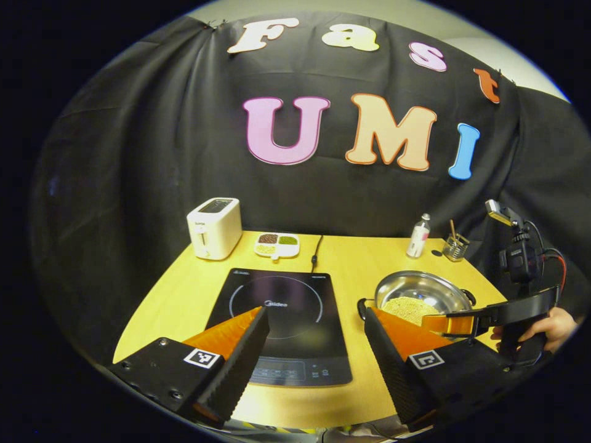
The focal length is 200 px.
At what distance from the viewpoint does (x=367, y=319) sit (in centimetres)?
13.0

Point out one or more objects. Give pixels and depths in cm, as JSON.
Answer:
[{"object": "bench", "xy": [354, 261], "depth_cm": 62.8}]

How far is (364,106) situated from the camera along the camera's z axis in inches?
21.77

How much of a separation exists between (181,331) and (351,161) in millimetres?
757

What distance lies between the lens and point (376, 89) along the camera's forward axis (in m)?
0.523

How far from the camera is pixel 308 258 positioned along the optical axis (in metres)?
0.640

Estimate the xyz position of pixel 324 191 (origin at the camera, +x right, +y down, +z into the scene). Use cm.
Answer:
(10.7, -12.9, 71.7)

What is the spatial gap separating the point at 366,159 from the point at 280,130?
330mm

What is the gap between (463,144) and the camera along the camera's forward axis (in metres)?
0.543

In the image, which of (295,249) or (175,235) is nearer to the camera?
(295,249)

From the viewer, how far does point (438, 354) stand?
2.07 inches

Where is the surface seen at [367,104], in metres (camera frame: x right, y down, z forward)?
(0.241, -0.478, 0.548)

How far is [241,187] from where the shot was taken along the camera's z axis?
29.03 inches

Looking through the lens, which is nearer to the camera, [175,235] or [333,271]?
[333,271]

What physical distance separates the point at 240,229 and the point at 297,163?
350 mm

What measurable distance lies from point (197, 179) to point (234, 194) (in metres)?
0.178

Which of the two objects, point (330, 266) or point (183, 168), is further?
point (183, 168)

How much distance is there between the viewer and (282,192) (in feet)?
2.404
